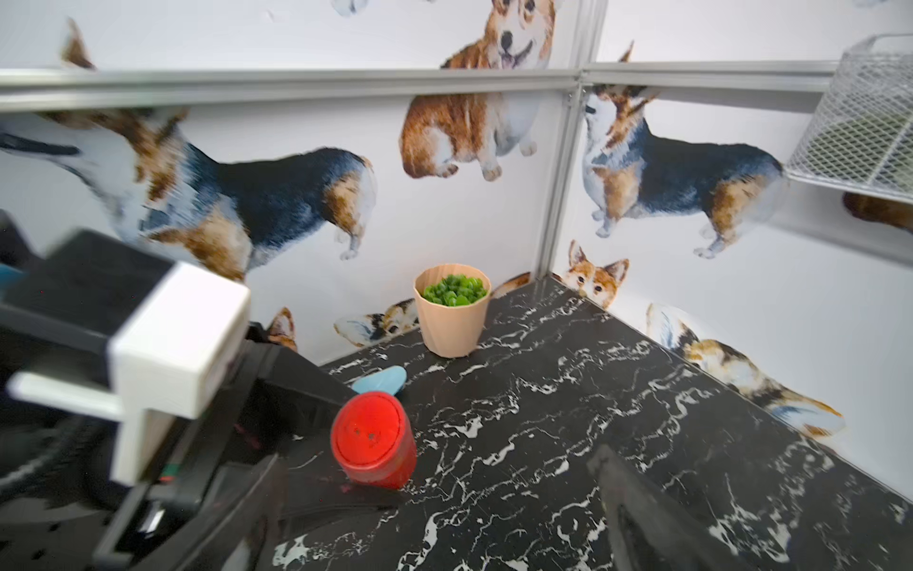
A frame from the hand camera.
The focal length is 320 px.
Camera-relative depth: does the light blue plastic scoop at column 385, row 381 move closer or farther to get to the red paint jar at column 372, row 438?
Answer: closer
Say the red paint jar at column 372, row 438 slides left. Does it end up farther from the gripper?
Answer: yes
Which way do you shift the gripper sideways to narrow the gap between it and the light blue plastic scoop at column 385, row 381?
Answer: left
